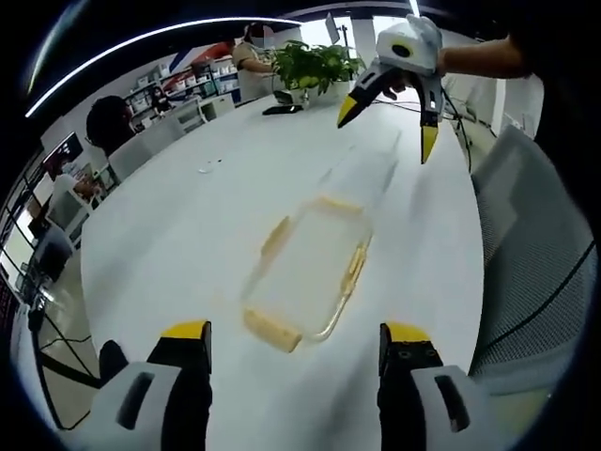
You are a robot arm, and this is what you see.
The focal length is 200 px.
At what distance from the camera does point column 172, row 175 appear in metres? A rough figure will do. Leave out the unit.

0.49

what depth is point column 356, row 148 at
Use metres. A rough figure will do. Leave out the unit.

0.41

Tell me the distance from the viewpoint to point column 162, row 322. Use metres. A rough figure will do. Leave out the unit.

0.19

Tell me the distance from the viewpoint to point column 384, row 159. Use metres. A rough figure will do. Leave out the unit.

0.37

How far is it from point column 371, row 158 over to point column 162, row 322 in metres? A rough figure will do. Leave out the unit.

0.46

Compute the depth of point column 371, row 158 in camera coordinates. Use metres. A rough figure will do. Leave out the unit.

0.37

